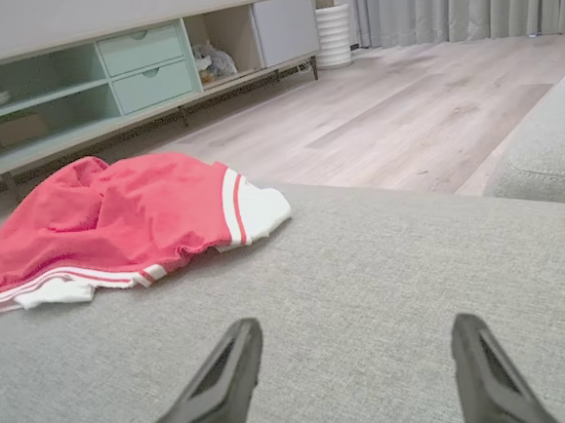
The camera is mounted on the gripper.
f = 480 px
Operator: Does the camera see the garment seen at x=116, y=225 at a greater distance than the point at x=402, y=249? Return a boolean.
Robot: True
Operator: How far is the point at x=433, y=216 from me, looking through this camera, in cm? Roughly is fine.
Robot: Around 35 centimetres.
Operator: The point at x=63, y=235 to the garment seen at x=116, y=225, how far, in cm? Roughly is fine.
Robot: Around 4 centimetres.
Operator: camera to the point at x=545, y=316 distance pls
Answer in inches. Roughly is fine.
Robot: Around 8 inches.
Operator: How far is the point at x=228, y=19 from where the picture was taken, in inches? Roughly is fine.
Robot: Around 111 inches.
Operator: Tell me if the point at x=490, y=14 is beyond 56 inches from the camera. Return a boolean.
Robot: True
